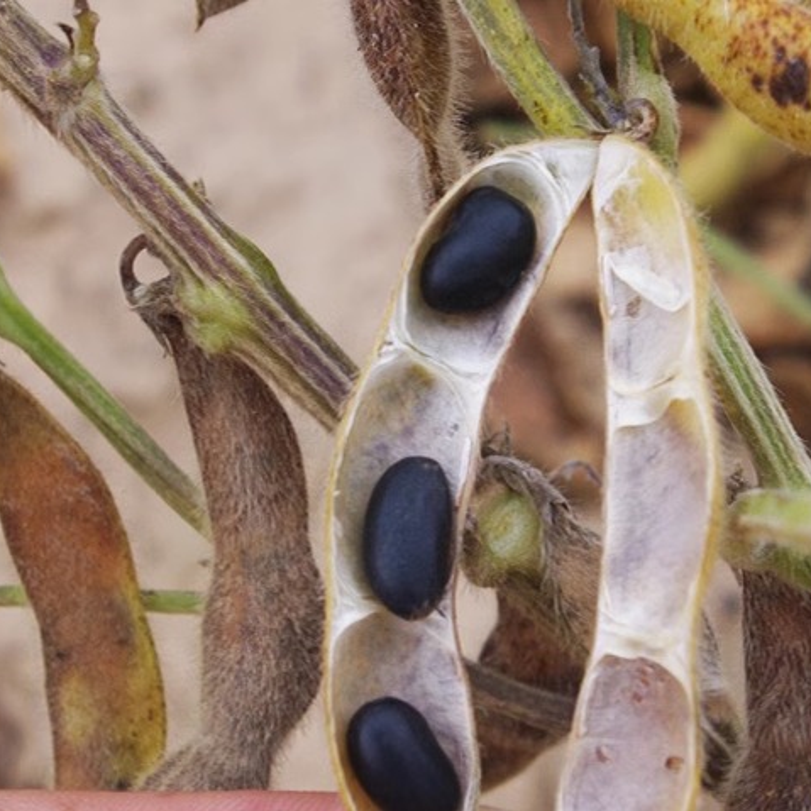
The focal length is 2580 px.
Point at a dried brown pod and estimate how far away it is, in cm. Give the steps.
Pixel: (242, 568)
Opposite edges: (161, 283), (258, 786)
Span in the image = √((258 − 161)² + (786 − 283)²) = 512 px
Actual span ≈ 3.6 cm
Distance from the camera = focal length × actual span / span in the image = 2580 × 3.6 / 512 = 18.1 cm
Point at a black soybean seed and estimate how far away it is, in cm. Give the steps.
Pixel: (410, 537)
Opposite edges: (405, 618), (413, 456)
Span in the image = √((413 − 405)² + (618 − 456)²) = 162 px
Actual span ≈ 1.1 cm
Distance from the camera = focal length × actual span / span in the image = 2580 × 1.1 / 162 = 17.5 cm
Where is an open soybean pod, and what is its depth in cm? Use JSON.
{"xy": [647, 532], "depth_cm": 16.0}
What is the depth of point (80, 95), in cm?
17.2
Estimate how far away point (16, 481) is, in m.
0.190
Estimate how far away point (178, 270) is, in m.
0.174
